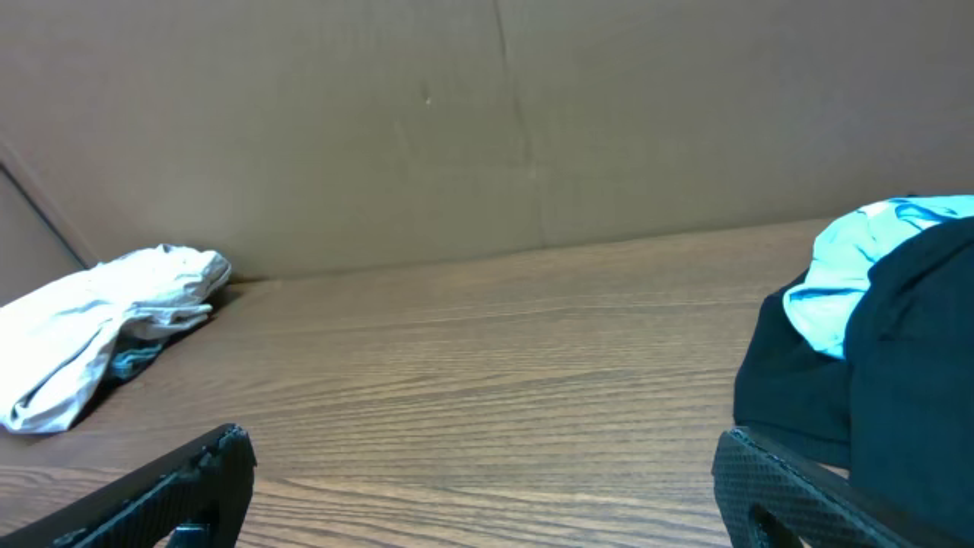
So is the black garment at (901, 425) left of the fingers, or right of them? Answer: right
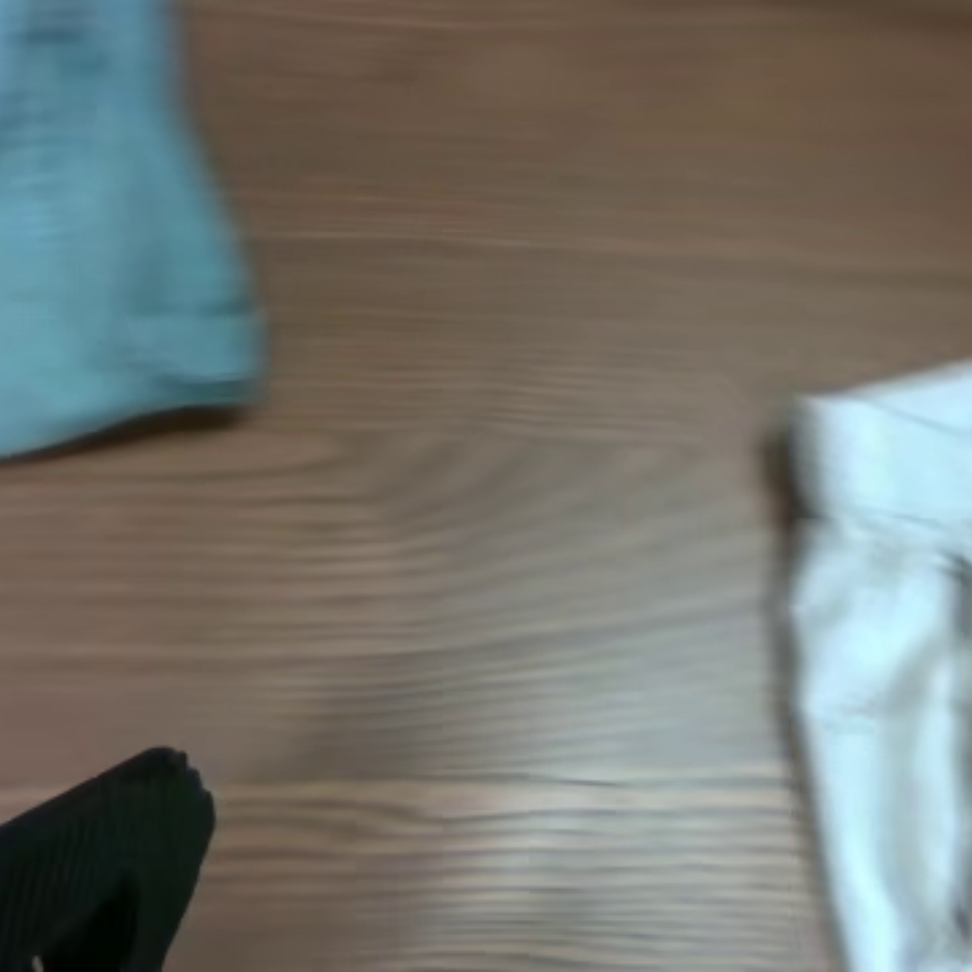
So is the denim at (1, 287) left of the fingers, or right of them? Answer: left
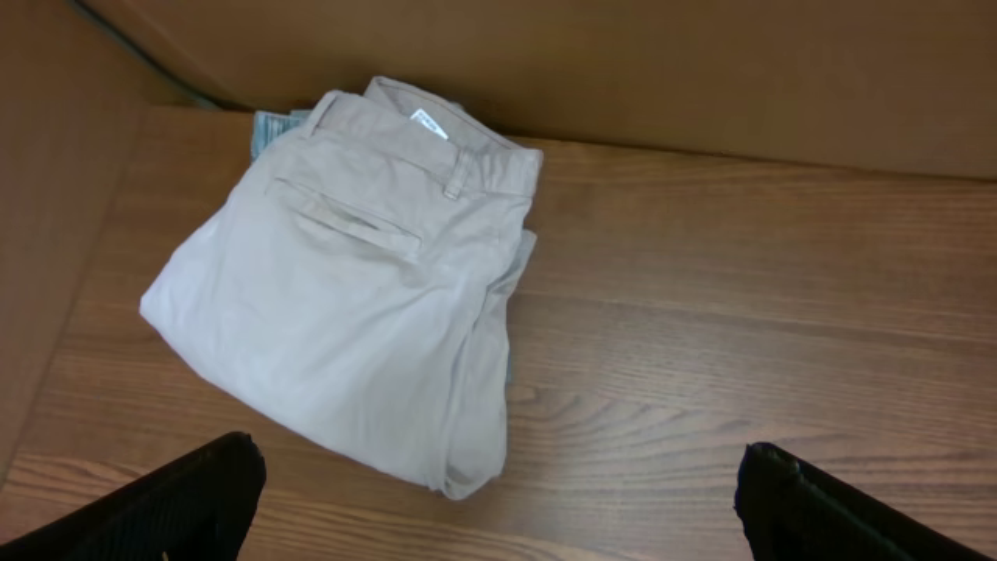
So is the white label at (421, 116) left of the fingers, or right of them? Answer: left
